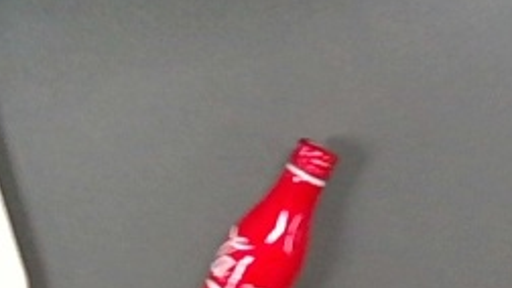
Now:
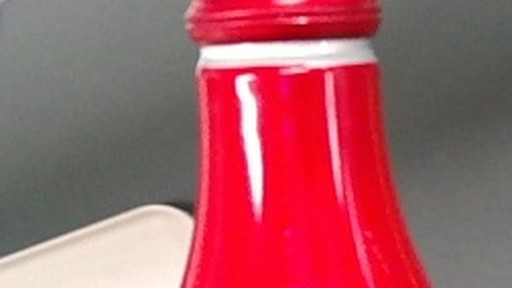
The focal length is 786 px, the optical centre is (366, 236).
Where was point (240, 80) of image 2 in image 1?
moved
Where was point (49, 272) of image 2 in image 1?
out of view
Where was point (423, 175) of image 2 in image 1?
out of view
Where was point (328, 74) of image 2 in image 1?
moved
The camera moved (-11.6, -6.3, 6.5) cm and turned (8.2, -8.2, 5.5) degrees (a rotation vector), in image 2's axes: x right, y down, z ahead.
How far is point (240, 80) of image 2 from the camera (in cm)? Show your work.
Match in image 1: it moved, so can't triangulate
Estimated depth ≈ 11.1 cm
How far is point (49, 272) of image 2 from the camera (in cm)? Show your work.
Match in image 1: out of view, so can't triangulate
Estimated depth ≈ 49.9 cm
